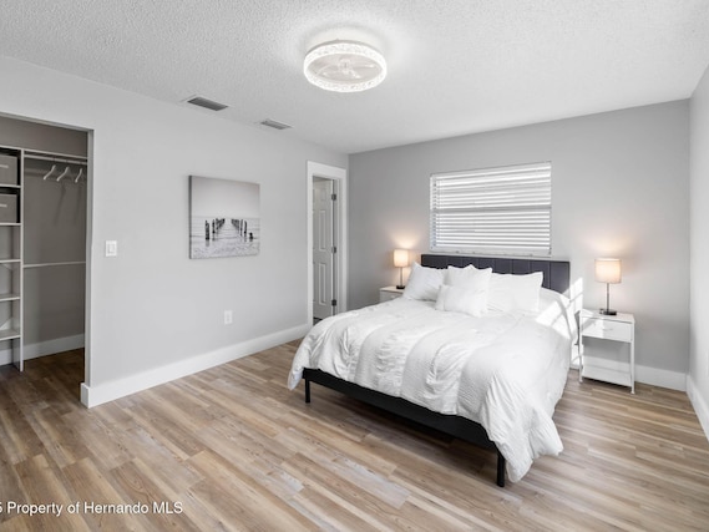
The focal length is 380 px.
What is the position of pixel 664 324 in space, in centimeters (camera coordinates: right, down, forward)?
(273, 52, 333)

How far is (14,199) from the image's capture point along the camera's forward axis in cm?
345

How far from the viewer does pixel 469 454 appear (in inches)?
91.3

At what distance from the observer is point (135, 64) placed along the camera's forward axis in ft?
8.61

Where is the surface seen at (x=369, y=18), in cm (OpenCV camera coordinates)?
(8, -135, 206)

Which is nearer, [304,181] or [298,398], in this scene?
[298,398]

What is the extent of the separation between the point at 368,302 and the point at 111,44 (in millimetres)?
3914

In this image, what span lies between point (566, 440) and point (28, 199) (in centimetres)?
529

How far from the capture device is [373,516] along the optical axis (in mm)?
1809

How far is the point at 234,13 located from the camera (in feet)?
6.63

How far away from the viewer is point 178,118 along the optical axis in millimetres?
3463

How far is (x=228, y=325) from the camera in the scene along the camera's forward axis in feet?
13.1

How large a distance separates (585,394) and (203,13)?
12.7ft

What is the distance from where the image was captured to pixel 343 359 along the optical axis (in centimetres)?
272

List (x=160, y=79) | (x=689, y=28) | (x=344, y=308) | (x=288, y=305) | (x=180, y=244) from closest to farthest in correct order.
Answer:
(x=689, y=28), (x=160, y=79), (x=180, y=244), (x=288, y=305), (x=344, y=308)

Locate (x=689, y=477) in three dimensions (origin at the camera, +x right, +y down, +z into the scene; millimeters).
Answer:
(1837, 1161, 2074)

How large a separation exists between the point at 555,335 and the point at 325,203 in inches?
144

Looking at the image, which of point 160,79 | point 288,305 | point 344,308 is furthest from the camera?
point 344,308

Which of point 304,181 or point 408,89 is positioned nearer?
point 408,89

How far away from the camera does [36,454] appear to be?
230 centimetres

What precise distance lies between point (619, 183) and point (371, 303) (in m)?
3.13

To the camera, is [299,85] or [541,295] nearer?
[299,85]

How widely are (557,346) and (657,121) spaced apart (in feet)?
7.34
